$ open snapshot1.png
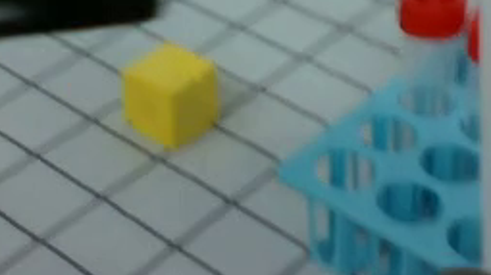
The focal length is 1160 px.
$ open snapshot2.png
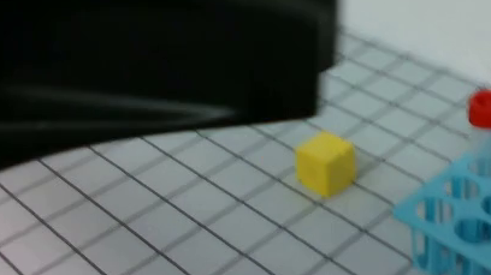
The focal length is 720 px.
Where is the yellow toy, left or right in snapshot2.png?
right
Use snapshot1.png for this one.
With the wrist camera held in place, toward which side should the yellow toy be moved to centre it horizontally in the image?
right
